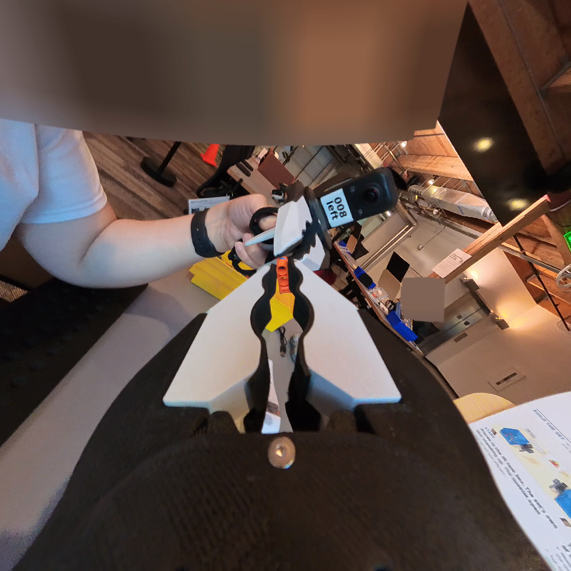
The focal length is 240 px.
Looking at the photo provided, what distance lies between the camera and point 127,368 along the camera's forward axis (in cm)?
34.5

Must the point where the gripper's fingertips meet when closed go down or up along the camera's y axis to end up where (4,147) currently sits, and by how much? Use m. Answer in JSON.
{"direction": "up", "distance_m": 0.111}

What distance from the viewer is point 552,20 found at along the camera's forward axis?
2.077 meters

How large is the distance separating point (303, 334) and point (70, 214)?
0.365 metres

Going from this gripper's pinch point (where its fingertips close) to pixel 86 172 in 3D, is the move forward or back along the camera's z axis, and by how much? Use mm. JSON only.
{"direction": "forward", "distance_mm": 146}

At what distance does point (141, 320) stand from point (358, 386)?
0.443 m

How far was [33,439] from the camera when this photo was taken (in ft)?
0.774

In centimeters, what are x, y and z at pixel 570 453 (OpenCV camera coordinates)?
(40.0, 23.5, 33.6)

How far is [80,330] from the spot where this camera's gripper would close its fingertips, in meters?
0.322

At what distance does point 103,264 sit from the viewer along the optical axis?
33.1cm

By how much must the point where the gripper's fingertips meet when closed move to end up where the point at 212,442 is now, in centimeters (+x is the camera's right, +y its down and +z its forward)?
(-1.4, 4.7, -10.1)

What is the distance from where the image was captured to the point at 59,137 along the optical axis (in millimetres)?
256

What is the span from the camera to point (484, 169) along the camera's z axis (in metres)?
2.641

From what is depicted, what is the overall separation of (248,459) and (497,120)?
3596mm

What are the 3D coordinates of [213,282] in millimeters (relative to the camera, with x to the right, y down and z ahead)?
(-179, -7, 591)

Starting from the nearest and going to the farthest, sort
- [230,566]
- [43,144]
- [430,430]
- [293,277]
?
[230,566], [430,430], [293,277], [43,144]

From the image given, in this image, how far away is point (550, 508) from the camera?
0.312 meters

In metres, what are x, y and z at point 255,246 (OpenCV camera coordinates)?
(-0.033, -0.043, 0.266)

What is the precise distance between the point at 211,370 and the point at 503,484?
50.5 centimetres

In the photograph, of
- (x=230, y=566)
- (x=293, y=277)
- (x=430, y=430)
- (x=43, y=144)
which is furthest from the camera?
(x=43, y=144)

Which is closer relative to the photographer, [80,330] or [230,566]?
[230,566]

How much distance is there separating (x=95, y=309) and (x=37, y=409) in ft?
0.450

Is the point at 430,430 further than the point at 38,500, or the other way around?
the point at 38,500

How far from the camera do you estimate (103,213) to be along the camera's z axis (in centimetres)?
33.8

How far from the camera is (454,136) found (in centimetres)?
246.2

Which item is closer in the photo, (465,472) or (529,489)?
(465,472)

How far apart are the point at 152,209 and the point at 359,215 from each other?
7.590 feet
